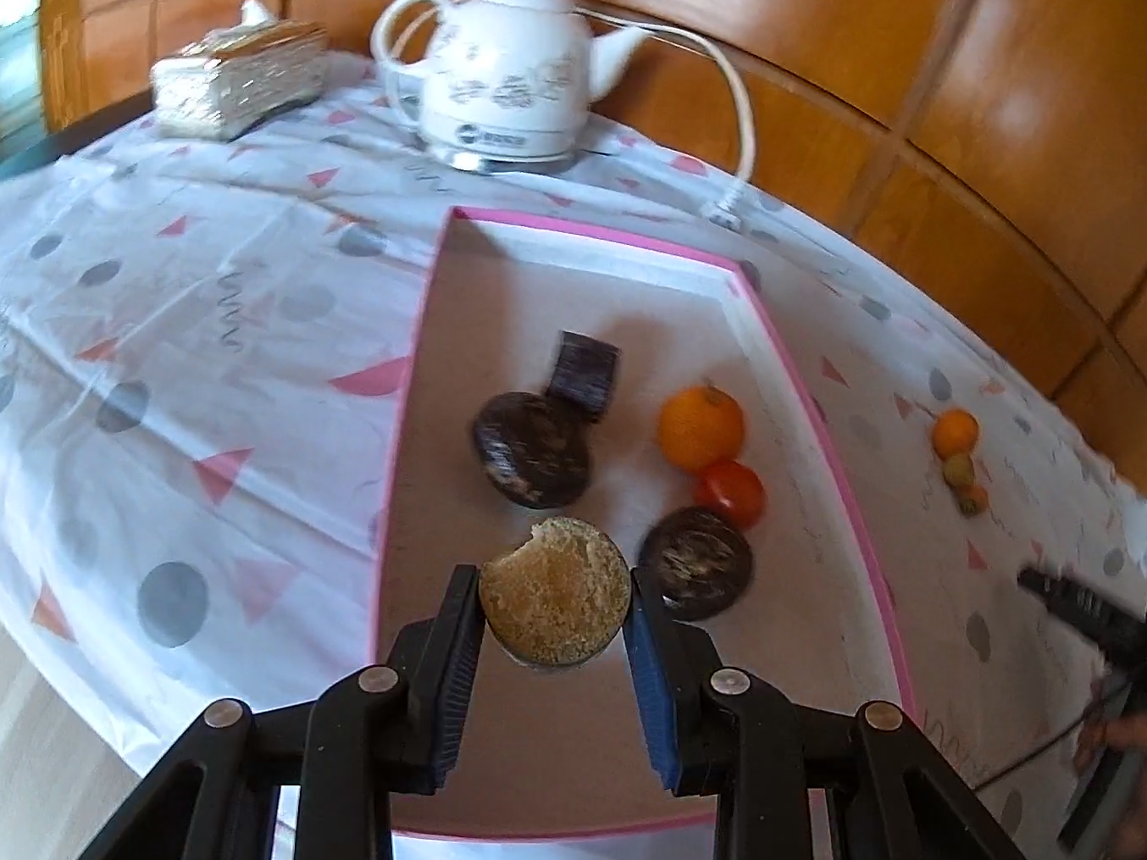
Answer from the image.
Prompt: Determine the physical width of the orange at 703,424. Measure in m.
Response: 0.038 metres

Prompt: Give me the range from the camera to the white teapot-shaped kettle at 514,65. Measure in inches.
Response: 12.4 inches

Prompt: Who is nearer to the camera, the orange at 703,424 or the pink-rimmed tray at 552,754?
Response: the pink-rimmed tray

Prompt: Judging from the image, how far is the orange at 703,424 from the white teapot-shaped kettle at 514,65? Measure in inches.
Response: 12.2 inches

